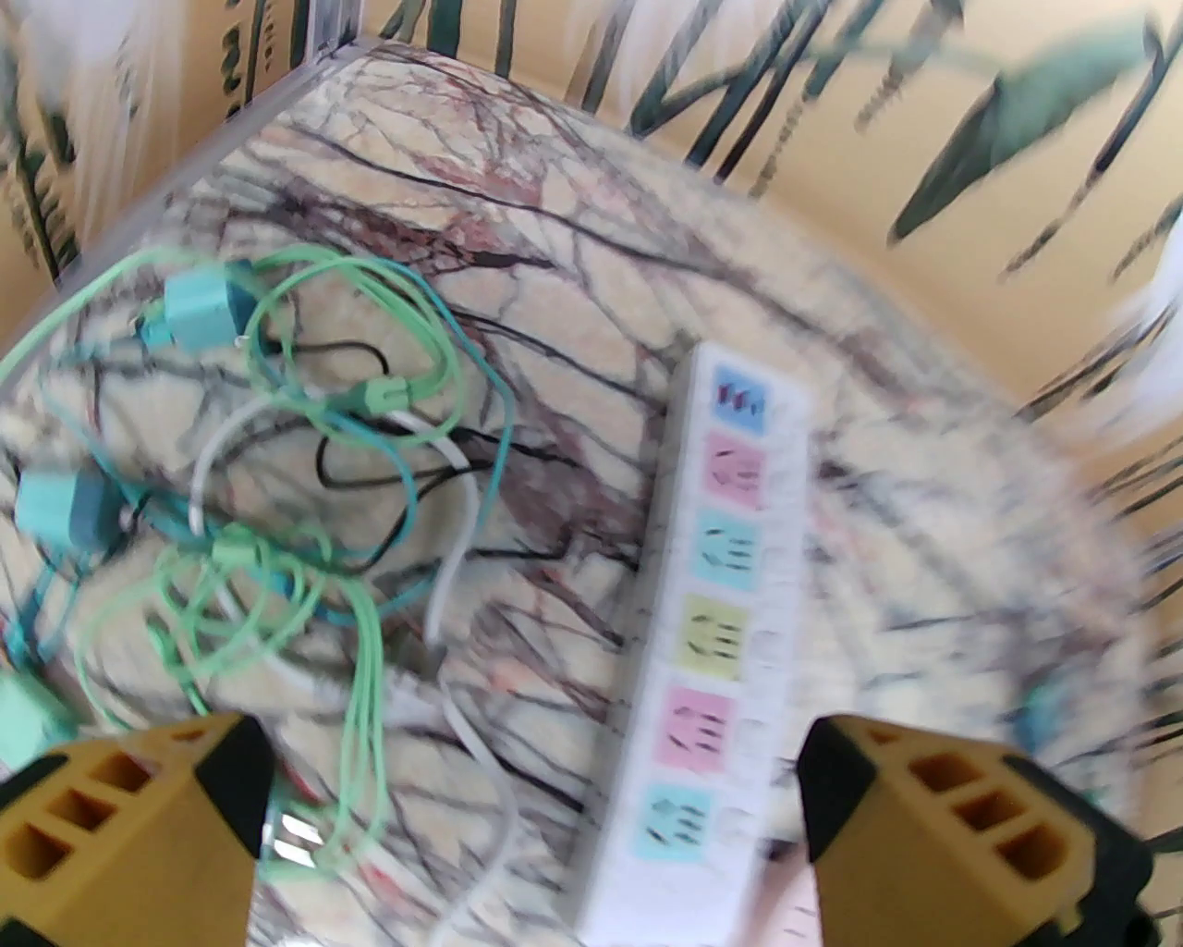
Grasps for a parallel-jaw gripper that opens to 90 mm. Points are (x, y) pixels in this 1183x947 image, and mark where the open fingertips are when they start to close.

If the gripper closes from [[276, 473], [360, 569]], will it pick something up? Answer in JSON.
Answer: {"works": false, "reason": "finger_hits_object"}

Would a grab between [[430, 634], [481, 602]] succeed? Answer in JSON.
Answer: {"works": false, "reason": "misses"}

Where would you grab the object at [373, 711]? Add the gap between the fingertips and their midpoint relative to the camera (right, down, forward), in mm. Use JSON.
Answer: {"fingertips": [[299, 640], [389, 583]], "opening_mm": 46, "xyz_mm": [-79, 63, 236]}

